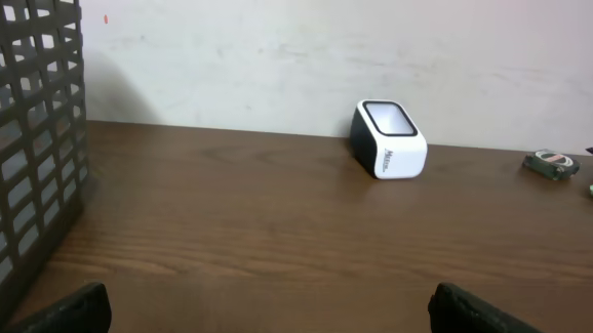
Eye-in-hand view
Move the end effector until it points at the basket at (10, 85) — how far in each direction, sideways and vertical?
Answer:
left 0.170 m / up 0.035 m
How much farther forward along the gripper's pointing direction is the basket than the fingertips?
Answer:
~0.154 m
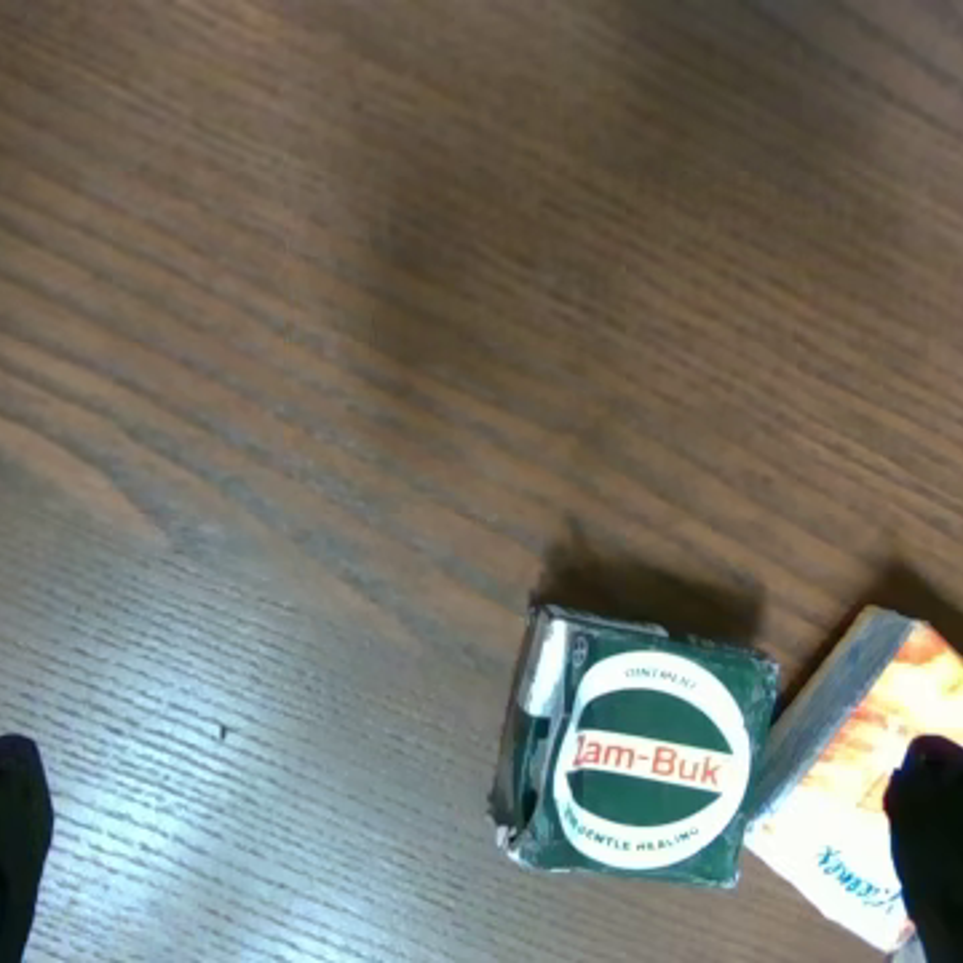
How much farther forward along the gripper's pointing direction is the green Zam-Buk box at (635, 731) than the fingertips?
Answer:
~0.095 m
